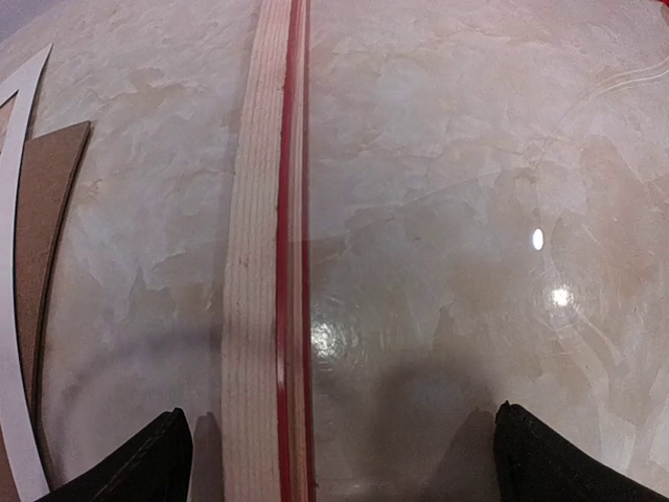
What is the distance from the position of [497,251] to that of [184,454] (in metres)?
0.118

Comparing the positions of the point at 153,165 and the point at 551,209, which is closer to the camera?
the point at 551,209

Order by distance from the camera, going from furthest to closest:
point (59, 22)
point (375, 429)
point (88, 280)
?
point (59, 22), point (88, 280), point (375, 429)

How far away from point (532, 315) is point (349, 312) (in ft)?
0.196

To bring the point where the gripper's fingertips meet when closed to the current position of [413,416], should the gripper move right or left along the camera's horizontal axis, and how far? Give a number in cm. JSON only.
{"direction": "right", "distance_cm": 2.2}

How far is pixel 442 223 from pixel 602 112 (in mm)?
104

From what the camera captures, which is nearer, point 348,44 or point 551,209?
point 551,209

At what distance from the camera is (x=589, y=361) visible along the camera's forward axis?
99 mm

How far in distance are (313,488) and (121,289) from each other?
9.9 cm

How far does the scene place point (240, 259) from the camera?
4.00 inches

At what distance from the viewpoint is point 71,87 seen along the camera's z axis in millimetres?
178

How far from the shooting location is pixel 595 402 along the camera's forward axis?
3.70 inches

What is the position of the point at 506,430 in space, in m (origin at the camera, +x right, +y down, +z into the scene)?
(0.047, 0.049, 0.086)

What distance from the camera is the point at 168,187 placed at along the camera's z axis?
5.44 inches

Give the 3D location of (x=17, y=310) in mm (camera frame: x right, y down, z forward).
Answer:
(-145, 27, 123)

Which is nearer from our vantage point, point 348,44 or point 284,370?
point 284,370

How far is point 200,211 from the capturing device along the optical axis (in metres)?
0.132

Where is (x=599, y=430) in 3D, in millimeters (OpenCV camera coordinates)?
(88, 59, 90)

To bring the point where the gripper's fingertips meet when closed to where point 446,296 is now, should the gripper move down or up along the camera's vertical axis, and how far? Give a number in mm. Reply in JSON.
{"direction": "up", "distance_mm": 37}

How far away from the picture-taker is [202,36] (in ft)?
0.568

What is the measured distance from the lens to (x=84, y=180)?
5.78 inches

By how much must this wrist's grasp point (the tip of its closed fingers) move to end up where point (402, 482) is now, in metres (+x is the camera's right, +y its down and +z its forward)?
(0.019, 0.018, 0.000)

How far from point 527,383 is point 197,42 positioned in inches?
8.65

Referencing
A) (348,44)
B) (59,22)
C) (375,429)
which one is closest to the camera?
(375,429)

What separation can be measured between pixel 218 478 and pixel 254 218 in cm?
8.4

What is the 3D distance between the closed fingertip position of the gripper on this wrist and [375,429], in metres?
0.013

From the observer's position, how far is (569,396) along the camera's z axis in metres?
0.096
